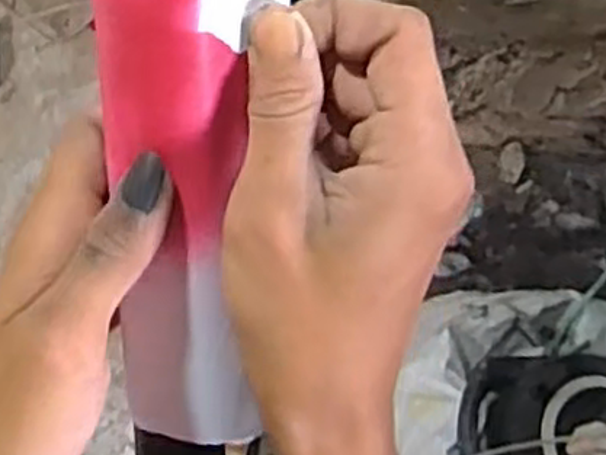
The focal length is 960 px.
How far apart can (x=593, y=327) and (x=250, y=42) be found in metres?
0.972

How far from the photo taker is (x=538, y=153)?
173.1 cm

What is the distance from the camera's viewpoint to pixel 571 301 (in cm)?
116.9

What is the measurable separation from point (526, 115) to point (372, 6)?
1.376 metres

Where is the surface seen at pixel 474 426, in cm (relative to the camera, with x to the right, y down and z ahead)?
(18.3, 21.5, 108.8)

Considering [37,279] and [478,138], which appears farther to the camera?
[478,138]

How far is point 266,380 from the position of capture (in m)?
0.281

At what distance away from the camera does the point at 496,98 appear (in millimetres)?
1538

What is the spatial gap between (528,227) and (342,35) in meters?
1.532

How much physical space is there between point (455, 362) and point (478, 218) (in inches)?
26.16

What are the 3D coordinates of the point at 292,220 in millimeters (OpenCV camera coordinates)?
(-3, -2, 264)

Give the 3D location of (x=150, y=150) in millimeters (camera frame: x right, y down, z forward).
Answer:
(-45, -23, 278)

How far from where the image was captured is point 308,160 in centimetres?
26.9

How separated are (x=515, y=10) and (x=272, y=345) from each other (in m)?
1.068

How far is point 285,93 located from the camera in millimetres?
263

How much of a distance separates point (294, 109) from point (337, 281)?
4.8 cm

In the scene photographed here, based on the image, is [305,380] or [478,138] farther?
[478,138]

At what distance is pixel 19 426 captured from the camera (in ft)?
0.857

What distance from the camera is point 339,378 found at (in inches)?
10.88

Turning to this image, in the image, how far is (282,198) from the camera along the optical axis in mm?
263
